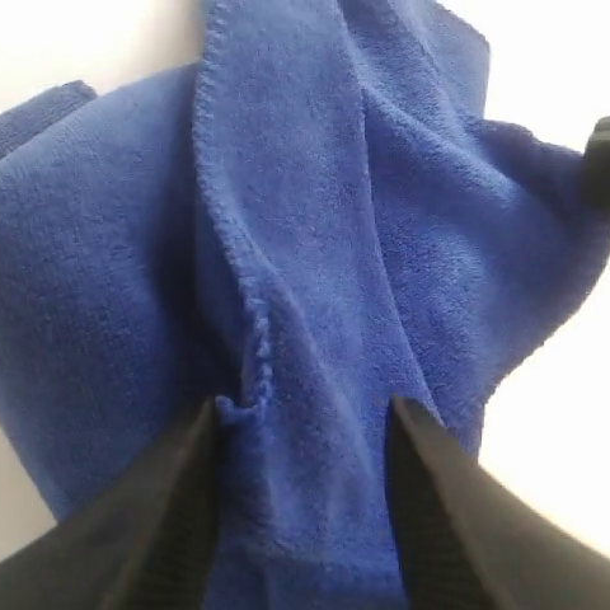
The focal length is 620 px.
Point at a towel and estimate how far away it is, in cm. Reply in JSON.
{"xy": [289, 228], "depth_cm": 15.8}
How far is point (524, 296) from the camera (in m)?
0.19
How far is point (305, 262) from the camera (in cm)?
15.9
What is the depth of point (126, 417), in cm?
12.7
